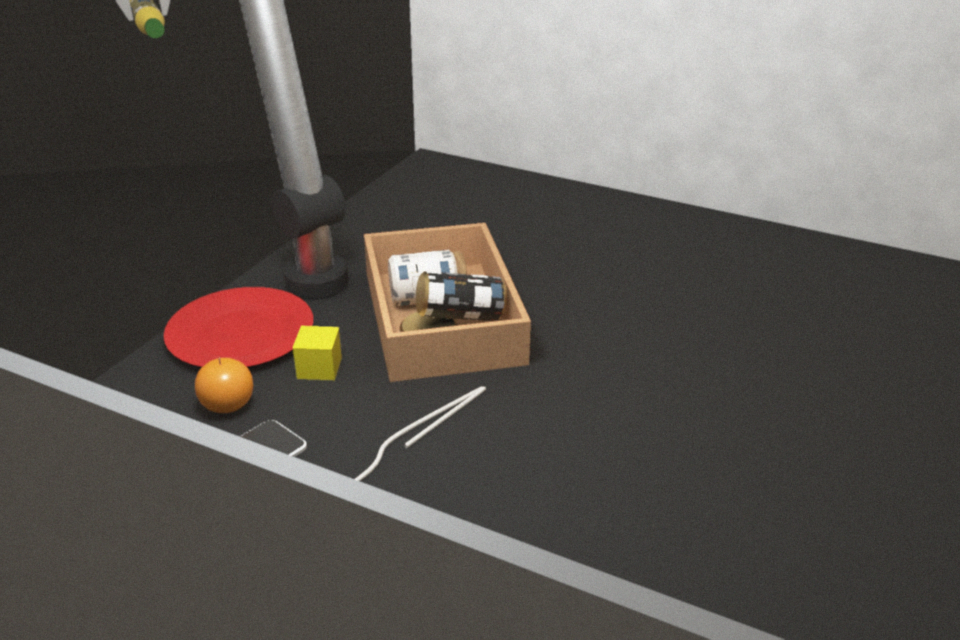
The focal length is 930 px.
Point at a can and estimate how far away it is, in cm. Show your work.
Location: (460, 296)
Endpoints: (415, 293), (506, 299)
Size in the image = sqrt((506 - 415)**2 + (299 - 293)**2) = 91 px
True size ~ 13.1 cm
Depth = focal length * true size / size in the image = 930 * 13.1 / 91 = 133.9 cm
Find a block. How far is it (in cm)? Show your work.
Location: (317, 353)
Endpoints: (317, 327), (317, 379)
Size in the image = 379 - 327 = 52 px
True size ~ 7.3 cm
Depth = focal length * true size / size in the image = 930 * 7.3 / 52 = 130.6 cm
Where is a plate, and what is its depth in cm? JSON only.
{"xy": [237, 326], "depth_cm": 141.0}
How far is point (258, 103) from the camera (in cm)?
377.5
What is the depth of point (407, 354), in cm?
128.4
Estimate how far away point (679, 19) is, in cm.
160.8
